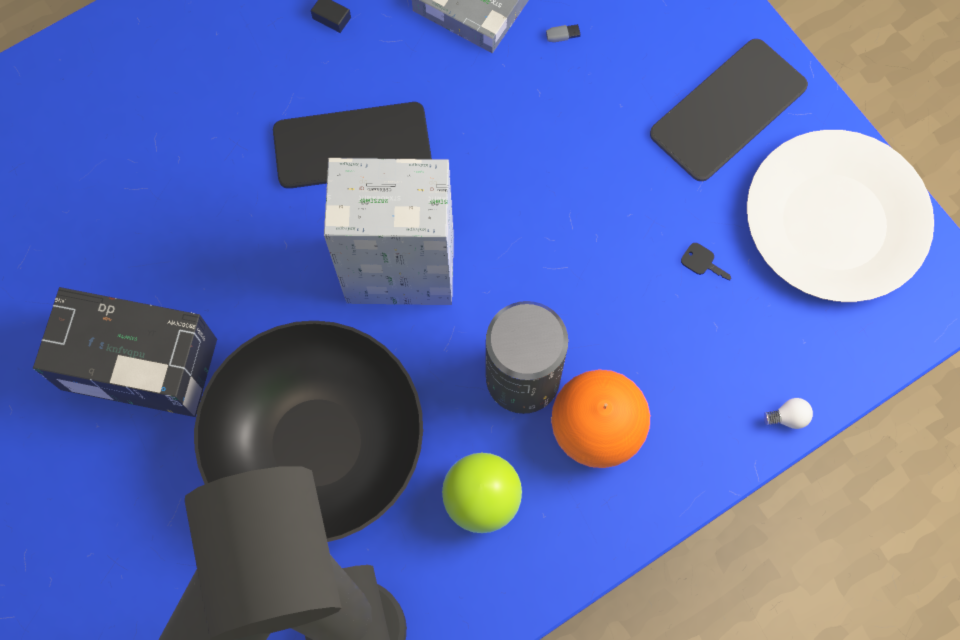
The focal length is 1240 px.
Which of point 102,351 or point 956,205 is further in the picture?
point 956,205

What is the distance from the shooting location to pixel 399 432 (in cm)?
106.9

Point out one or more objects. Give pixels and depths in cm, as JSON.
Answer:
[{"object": "USB stick", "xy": [562, 33], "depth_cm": 120.0}, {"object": "ball", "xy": [482, 492], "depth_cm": 100.7}]

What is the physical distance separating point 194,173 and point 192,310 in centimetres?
13.6

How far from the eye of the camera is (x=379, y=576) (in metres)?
1.052

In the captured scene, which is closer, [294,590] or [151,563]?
[294,590]

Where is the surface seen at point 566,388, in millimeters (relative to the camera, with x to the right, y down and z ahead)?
(73, 58, 1043)

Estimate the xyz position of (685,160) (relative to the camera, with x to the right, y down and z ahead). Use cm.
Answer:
(19.2, -14.9, 116.0)

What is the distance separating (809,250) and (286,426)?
49.9 centimetres

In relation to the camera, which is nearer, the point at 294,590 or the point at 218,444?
the point at 294,590

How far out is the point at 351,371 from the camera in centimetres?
109.1

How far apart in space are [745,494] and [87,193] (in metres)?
0.660

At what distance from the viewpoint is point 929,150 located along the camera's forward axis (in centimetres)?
192.7

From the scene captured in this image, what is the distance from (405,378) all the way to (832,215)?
42.6cm

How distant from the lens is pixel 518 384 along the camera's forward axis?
3.274ft

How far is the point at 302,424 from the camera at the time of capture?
1089 mm

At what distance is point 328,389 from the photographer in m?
1.097

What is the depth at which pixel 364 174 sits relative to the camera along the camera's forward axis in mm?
983
